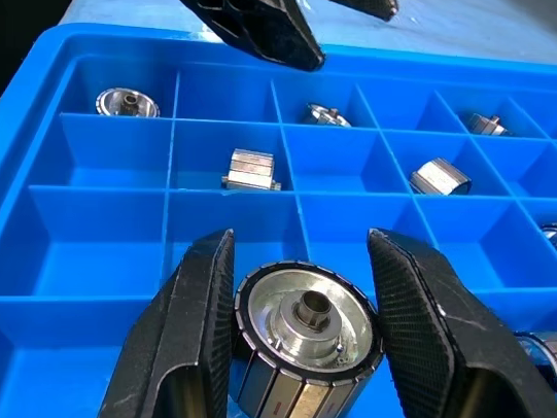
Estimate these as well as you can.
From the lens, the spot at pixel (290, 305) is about 8.7 cm away.
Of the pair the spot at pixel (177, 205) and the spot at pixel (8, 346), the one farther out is the spot at pixel (177, 205).
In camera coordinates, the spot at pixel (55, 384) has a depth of 12.9 cm.
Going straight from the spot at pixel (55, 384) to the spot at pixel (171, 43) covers 16.8 cm.
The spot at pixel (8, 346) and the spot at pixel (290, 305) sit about 10.3 cm from each other.
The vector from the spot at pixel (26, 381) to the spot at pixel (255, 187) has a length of 11.0 cm.
